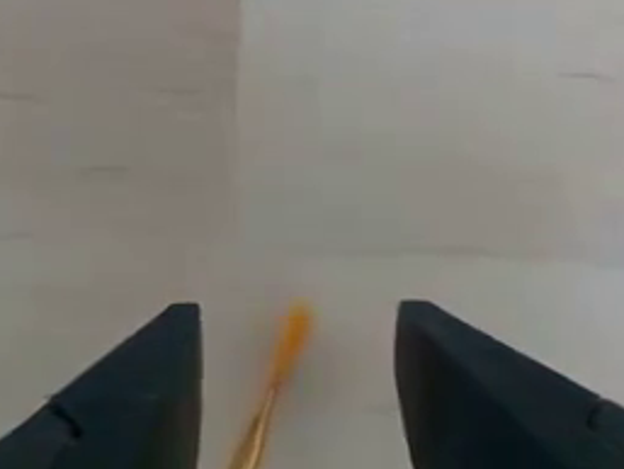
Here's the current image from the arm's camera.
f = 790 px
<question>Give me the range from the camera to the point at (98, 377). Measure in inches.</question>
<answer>3.1 inches</answer>
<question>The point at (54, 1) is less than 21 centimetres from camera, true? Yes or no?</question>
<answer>yes</answer>
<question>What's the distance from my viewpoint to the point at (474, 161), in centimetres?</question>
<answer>12.8 centimetres</answer>
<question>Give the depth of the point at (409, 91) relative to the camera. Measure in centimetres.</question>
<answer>12.4 centimetres</answer>
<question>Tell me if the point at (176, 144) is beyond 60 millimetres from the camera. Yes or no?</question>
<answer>yes</answer>
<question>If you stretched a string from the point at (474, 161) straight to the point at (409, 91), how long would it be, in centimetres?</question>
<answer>1.5 centimetres</answer>
